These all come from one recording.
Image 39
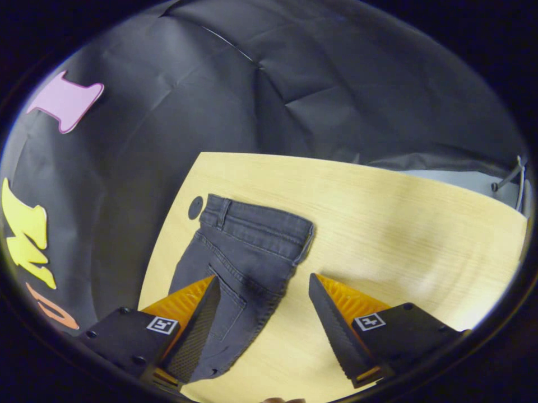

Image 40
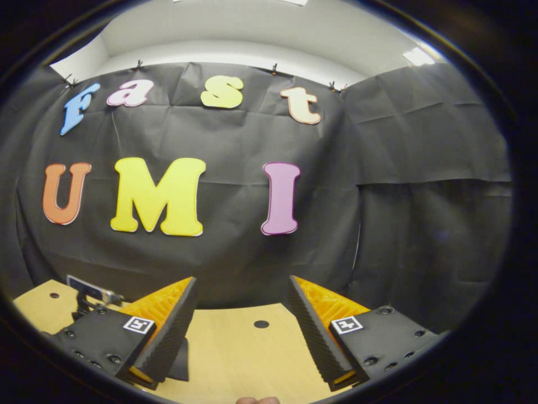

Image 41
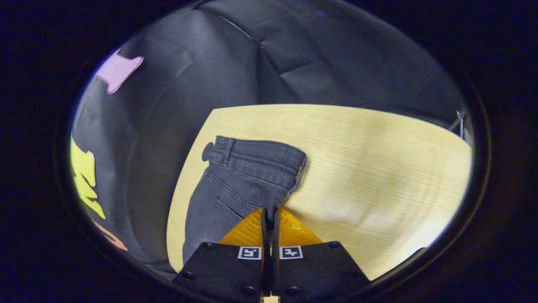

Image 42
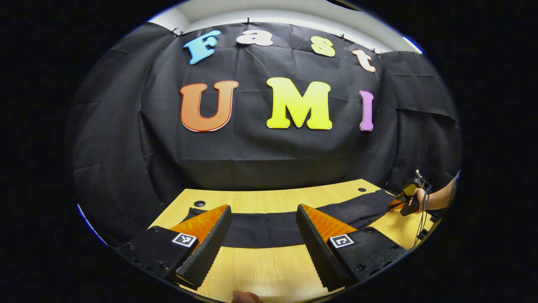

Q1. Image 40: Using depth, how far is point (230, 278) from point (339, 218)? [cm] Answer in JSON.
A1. {"result_cm": 59.8}

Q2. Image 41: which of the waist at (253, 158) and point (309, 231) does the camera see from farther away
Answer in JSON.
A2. {"result": "waist at (253, 158)"}

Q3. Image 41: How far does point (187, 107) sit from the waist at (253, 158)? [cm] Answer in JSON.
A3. {"result_cm": 40.0}

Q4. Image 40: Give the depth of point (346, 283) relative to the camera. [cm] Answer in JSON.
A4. {"result_cm": 80.8}

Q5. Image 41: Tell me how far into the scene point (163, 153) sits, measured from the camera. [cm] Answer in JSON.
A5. {"result_cm": 37.3}

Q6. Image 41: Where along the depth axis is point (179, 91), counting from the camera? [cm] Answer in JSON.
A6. {"result_cm": 35.2}

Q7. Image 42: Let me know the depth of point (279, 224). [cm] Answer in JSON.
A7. {"result_cm": 37.5}

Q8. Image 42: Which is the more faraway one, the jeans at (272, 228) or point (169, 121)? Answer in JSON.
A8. {"result": "point (169, 121)"}

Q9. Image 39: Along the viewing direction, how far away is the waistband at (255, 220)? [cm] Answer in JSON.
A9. {"result_cm": 22.5}

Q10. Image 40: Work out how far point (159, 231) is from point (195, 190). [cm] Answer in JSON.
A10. {"result_cm": 23.4}

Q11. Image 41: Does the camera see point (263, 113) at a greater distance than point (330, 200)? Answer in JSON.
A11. {"result": true}

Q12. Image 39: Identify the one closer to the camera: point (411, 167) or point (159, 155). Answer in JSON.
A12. {"result": "point (159, 155)"}

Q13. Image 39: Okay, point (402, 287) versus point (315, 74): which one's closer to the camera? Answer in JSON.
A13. {"result": "point (402, 287)"}

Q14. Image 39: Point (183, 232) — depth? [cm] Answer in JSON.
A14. {"result_cm": 35.8}

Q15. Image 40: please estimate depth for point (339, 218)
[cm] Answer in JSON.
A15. {"result_cm": 84.1}

